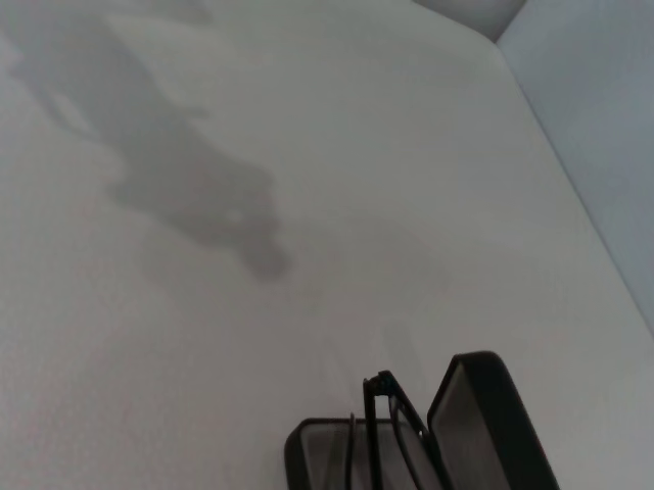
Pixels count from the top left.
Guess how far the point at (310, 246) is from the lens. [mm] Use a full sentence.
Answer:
From the viewpoint of this photo, the point at (310, 246) is 311 mm away.
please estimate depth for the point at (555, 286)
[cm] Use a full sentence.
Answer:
Looking through the camera, the point at (555, 286) is about 40.9 cm away.
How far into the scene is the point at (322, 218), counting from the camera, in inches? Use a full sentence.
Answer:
The z-distance from the camera to the point at (322, 218) is 13.0 in.
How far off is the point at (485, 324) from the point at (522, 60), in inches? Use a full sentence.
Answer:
In the real scene, the point at (522, 60) and the point at (485, 324) are separated by 14.1 in, point to point.
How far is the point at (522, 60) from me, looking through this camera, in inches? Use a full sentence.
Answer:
In camera coordinates, the point at (522, 60) has a depth of 23.9 in.
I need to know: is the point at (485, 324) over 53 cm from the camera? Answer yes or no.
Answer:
No
